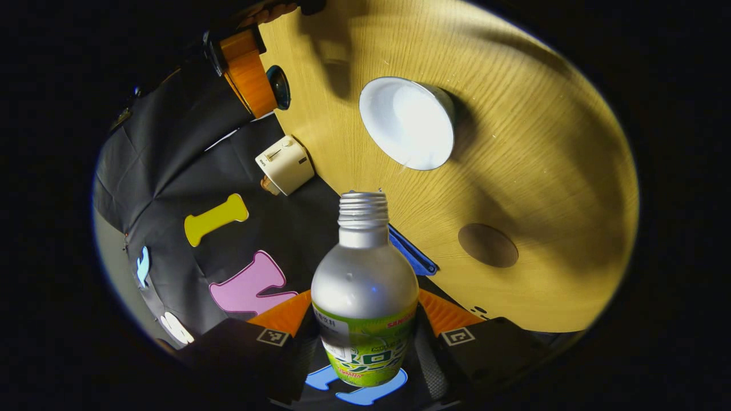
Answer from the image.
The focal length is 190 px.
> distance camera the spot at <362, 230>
That's 3.6 in.
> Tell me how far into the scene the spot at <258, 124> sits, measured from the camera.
It's about 24.0 in away.
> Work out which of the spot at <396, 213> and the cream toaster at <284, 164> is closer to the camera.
The nearer one is the spot at <396, 213>.
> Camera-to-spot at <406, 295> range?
I'd say 3.3 in.
